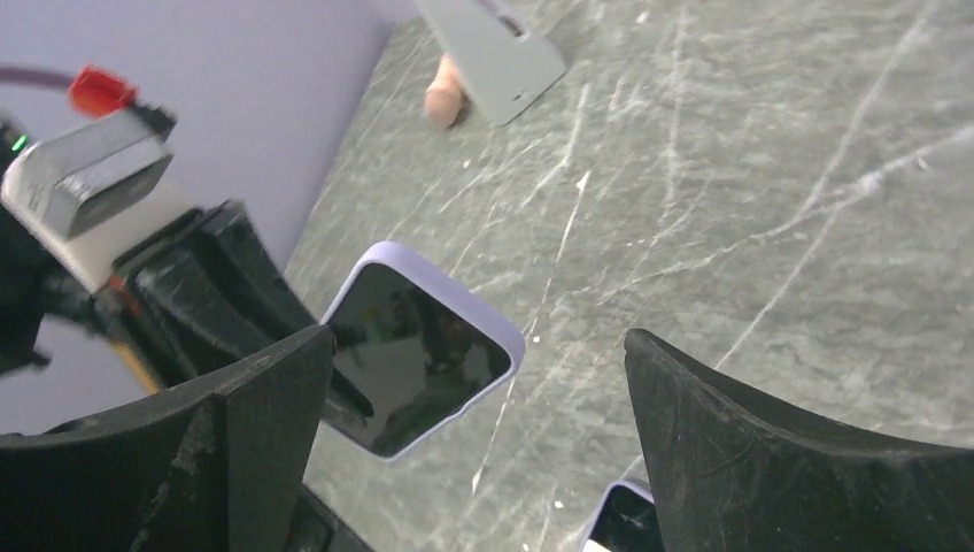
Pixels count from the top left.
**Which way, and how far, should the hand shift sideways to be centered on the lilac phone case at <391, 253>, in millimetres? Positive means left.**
33

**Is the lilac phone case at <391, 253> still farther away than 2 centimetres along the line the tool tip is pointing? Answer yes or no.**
Yes

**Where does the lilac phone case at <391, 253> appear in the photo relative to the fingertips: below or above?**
Above

